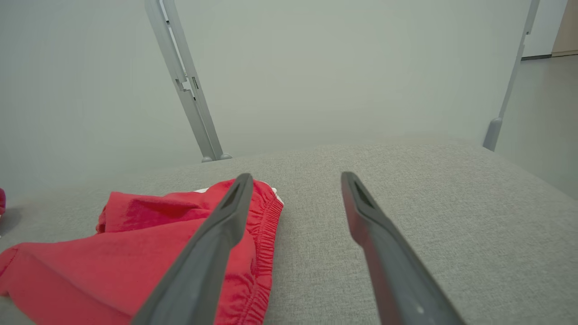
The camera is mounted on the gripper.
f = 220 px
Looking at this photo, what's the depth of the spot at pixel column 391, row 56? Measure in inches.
Approximately 25.2 inches
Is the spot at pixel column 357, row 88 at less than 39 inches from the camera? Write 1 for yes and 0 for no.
1
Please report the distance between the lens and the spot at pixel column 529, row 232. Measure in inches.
Approximately 8.6 inches
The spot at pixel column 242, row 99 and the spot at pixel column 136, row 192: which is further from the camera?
The spot at pixel column 242, row 99
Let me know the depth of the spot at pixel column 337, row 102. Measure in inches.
Approximately 27.6 inches
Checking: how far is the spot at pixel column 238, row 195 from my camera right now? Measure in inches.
Approximately 3.7 inches
